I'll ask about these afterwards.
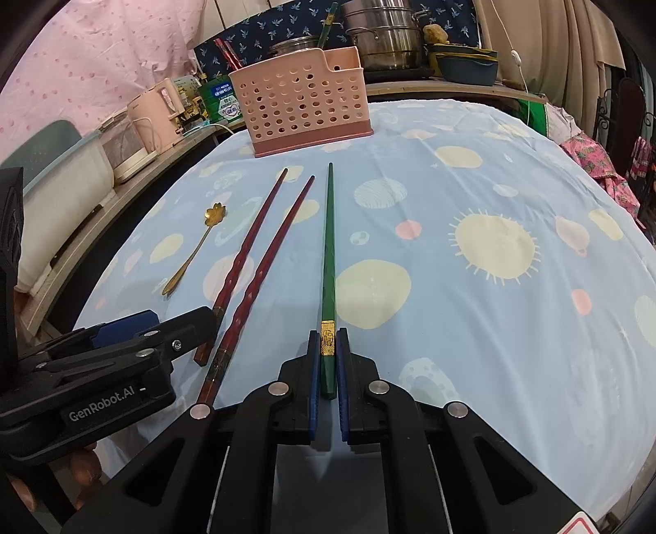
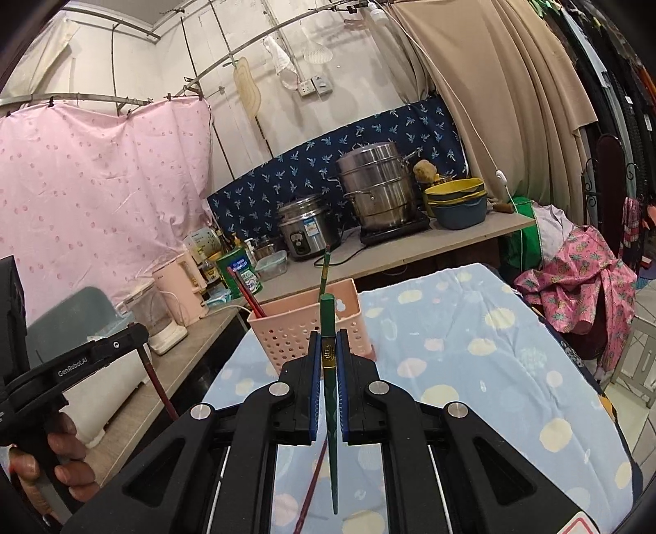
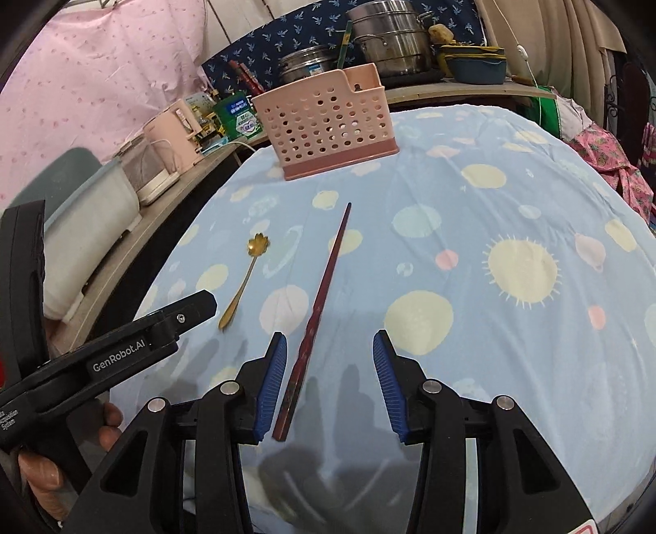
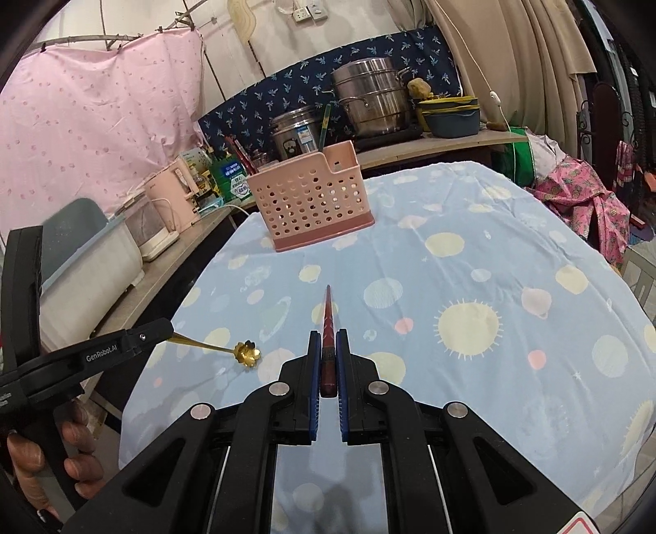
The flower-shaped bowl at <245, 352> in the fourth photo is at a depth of 25.4 centimeters.
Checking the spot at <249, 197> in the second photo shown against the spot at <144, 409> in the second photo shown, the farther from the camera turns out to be the spot at <249, 197> in the second photo shown.
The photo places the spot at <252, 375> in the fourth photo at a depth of 24.9 centimeters.
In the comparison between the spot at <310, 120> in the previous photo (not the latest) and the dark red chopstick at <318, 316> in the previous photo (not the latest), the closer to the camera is the dark red chopstick at <318, 316> in the previous photo (not the latest).
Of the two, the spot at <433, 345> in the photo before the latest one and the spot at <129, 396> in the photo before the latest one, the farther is the spot at <129, 396> in the photo before the latest one.
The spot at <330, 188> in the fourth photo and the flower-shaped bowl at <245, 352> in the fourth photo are 27.5 centimeters apart.
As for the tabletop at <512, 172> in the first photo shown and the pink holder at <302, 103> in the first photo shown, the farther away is the pink holder.
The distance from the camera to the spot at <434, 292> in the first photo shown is 13.2 centimeters.
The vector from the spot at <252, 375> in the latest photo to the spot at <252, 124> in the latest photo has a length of 137.8 centimeters.
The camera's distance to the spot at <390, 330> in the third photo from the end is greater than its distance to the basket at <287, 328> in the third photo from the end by 9.2 centimeters.
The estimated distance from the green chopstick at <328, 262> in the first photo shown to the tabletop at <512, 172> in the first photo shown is 21.4 centimeters.
